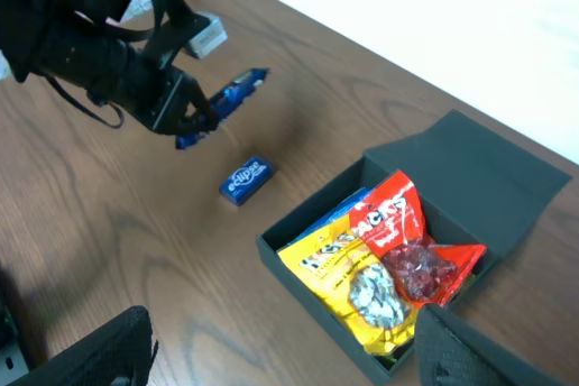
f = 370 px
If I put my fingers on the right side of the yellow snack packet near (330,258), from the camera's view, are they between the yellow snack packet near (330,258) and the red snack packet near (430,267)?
yes
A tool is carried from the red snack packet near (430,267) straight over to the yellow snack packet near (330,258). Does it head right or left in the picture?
left
